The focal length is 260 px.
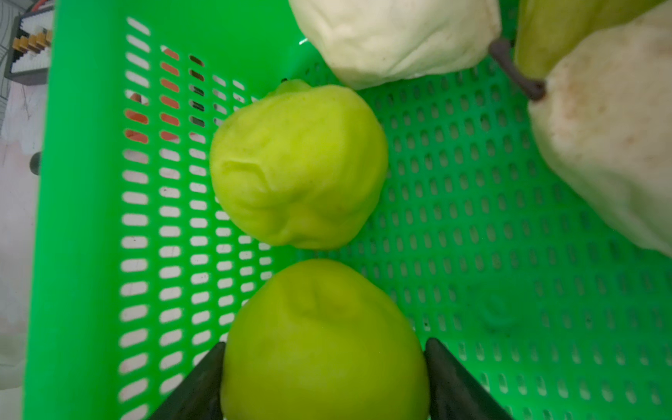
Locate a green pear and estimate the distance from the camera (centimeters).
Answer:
[324,354], 6.9 centimeters

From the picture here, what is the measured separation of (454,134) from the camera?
12.7 centimetres

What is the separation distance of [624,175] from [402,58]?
0.228 feet

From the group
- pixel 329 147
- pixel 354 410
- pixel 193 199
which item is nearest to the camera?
pixel 354 410

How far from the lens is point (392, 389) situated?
7.0 centimetres

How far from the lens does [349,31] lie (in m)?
0.089

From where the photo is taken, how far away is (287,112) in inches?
3.48

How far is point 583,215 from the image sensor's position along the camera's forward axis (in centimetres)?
10.8

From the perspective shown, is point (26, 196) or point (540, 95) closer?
point (540, 95)

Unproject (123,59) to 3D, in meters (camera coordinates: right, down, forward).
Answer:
(-0.080, -0.053, 0.093)

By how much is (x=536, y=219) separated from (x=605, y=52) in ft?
0.209

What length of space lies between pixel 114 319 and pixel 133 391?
0.074 ft

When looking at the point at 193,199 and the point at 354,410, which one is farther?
the point at 193,199

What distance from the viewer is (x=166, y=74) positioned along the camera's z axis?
4.15 inches

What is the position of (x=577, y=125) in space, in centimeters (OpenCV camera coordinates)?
(6.1, -2.0, 6.9)

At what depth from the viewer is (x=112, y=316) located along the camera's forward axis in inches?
3.07

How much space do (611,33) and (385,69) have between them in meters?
0.060

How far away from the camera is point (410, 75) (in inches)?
4.22
